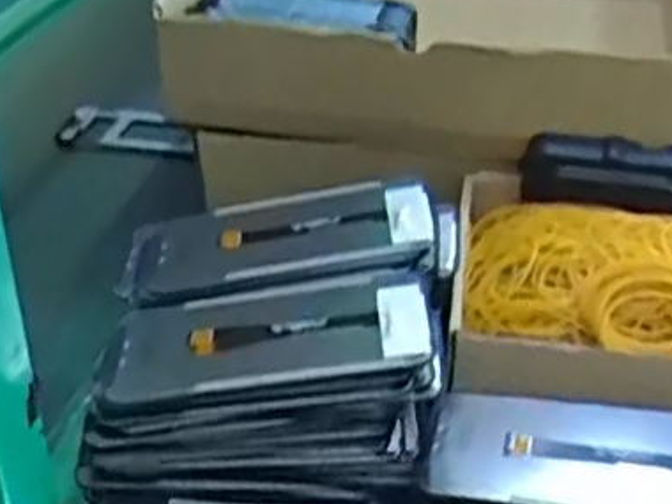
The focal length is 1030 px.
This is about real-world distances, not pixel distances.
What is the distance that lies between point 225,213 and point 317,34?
0.473 ft

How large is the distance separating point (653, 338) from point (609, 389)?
0.042 metres

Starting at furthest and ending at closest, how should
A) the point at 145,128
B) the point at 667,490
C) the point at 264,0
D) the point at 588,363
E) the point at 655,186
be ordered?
the point at 145,128 > the point at 264,0 > the point at 655,186 > the point at 588,363 > the point at 667,490

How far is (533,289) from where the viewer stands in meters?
0.578

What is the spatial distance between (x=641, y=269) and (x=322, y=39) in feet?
0.810

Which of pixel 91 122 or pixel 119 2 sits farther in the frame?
pixel 119 2

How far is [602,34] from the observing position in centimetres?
97.7

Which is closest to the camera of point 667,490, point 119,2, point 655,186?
point 667,490

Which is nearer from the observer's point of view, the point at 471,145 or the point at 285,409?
the point at 285,409

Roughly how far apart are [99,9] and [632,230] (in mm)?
1117

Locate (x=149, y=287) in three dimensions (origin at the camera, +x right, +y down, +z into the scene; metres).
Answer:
(-0.102, 0.019, 0.560)

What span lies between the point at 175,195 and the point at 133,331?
394 millimetres

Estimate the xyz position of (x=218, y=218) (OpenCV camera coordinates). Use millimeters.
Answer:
(-69, -20, 599)

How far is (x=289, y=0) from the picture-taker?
74.6cm

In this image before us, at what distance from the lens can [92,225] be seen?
35.57 inches

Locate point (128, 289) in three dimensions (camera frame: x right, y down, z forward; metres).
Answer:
(-0.115, 0.021, 0.567)

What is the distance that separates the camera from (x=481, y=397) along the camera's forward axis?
0.548m

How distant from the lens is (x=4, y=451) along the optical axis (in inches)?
17.48

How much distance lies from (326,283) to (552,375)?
0.131m

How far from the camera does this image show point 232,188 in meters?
0.759

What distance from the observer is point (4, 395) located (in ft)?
1.420

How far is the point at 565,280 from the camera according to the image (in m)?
0.574

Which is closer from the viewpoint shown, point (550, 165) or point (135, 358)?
point (135, 358)
